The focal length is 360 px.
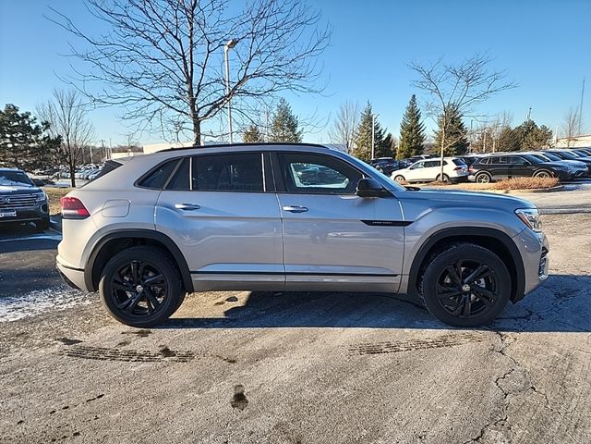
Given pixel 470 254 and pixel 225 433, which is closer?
pixel 225 433

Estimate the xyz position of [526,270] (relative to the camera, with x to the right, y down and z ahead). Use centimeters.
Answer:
(221, 46, 345)

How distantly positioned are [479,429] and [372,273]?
1.55m

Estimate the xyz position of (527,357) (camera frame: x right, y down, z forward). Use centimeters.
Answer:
(193, 113, 300)

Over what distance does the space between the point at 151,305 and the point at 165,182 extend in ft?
4.09

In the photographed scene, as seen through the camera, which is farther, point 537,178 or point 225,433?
point 537,178

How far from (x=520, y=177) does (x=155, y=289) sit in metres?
20.4

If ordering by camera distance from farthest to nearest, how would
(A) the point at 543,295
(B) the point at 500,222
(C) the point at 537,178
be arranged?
(C) the point at 537,178, (A) the point at 543,295, (B) the point at 500,222

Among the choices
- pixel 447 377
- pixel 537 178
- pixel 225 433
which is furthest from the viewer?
pixel 537 178

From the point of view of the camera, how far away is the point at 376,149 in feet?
156

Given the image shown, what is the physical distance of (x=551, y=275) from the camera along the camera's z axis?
511 centimetres

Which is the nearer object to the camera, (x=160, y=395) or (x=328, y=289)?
(x=160, y=395)

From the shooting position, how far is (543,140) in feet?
158

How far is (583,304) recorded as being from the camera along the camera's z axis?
4.05 m

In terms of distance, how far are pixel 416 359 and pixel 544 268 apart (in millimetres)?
1685

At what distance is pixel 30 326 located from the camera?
3.76 metres

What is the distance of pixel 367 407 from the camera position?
2.44m

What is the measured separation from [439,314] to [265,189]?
211cm

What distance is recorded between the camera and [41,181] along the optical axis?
997 cm

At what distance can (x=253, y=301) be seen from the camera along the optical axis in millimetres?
4336

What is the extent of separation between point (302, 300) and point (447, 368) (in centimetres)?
185

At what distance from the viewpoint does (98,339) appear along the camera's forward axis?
3.49m

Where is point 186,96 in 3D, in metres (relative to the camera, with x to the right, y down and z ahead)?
(-2.16, -2.47, 7.13)
